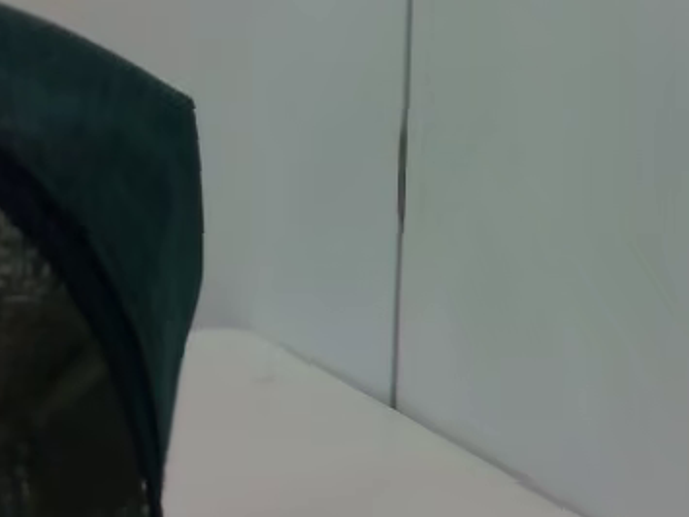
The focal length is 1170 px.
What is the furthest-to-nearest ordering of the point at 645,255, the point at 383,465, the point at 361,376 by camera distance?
the point at 361,376 > the point at 383,465 > the point at 645,255

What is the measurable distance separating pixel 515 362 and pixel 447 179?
9.1cm

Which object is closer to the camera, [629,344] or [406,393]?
[629,344]

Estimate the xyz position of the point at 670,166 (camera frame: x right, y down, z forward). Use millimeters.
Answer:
(125, -35, 442)

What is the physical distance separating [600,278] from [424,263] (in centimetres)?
11.5

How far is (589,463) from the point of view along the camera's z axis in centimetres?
50.0

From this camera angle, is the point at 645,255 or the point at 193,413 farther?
the point at 193,413

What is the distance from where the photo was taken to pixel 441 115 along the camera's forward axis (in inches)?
21.49

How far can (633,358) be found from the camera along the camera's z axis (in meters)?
0.471

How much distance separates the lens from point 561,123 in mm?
484

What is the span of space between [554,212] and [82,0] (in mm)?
466

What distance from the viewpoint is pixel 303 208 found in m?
0.651

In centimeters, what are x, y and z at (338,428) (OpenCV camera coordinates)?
(-0.3, 8.3, 58.5)

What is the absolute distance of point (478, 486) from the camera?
531mm

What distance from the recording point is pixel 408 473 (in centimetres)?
54.1

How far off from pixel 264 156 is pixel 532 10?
0.229 metres

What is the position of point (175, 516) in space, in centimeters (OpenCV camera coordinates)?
(-6.7, 10.4, 49.0)

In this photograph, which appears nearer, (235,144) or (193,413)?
(193,413)

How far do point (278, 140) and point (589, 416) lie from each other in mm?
255

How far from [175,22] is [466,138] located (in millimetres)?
274

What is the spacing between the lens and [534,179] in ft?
1.646

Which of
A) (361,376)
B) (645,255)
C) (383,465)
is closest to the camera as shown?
(645,255)

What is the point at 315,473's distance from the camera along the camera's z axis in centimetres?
53.6
